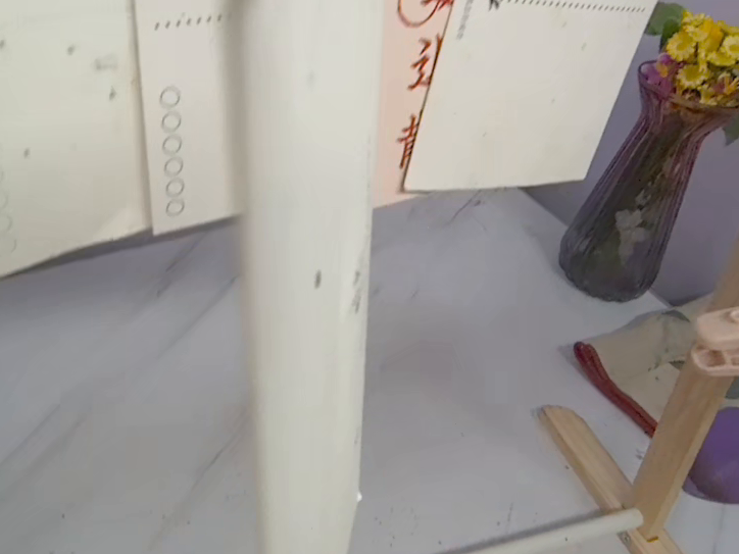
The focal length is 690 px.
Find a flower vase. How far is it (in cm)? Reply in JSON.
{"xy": [618, 236], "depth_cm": 70.1}
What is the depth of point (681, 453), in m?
0.462
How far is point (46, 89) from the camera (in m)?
0.194
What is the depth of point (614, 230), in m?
0.701
